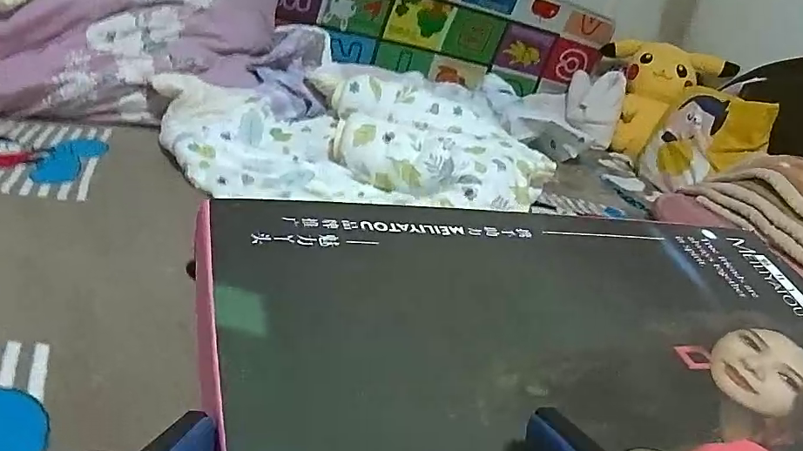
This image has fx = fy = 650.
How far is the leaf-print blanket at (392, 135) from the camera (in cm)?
98.5
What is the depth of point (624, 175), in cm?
159.8
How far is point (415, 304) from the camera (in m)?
0.201
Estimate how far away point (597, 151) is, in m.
1.719
